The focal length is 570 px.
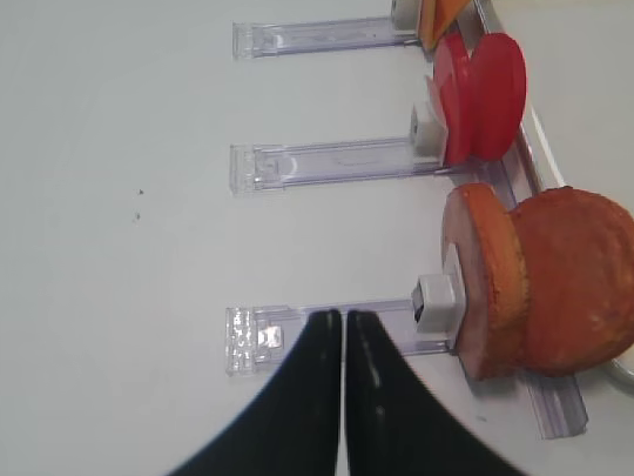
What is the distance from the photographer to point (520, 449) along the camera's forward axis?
11.86 inches

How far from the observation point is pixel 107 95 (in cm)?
45.6

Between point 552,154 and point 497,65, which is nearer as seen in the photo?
point 497,65

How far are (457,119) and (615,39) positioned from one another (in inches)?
8.25

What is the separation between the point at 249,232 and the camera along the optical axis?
380 millimetres

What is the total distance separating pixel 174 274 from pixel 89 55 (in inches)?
9.13

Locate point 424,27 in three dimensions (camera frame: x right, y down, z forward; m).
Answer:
(0.085, -0.165, 0.442)

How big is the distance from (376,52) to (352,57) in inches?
0.79

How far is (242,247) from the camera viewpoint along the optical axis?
0.374 metres

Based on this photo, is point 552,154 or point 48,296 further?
point 552,154

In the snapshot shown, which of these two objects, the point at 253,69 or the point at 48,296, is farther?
the point at 253,69

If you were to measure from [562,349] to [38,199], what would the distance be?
0.344 meters

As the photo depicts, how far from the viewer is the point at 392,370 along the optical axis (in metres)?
0.091

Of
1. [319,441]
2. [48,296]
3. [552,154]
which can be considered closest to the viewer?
[319,441]

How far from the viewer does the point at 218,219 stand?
0.387 metres

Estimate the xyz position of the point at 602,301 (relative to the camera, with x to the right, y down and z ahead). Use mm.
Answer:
(129, 29, 259)

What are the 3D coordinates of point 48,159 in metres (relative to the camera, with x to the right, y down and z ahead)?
(-0.194, -0.057, 0.424)

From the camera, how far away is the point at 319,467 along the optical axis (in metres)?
0.070

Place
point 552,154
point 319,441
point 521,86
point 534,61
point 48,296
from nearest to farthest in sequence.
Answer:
point 319,441 → point 521,86 → point 48,296 → point 552,154 → point 534,61

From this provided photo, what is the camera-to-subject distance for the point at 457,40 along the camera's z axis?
13.75 inches

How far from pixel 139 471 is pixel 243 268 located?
0.123 metres

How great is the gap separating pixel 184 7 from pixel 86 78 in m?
0.110

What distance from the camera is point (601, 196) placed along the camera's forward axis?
279 millimetres
